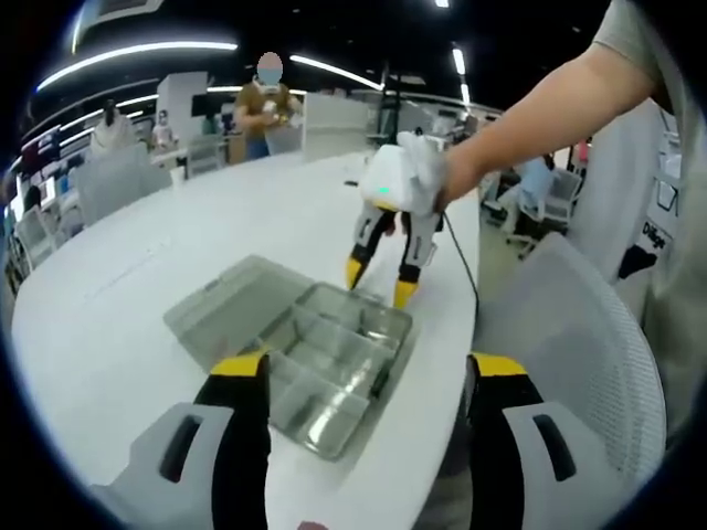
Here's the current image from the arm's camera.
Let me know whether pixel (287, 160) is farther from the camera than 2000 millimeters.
Nope.
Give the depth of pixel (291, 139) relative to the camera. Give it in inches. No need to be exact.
54 inches.
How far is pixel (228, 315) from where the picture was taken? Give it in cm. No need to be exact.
25 centimeters.
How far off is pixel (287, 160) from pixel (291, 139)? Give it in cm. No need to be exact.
32 centimeters.
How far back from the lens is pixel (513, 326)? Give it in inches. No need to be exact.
9 inches.
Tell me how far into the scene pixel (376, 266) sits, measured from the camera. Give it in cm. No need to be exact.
38 centimeters.
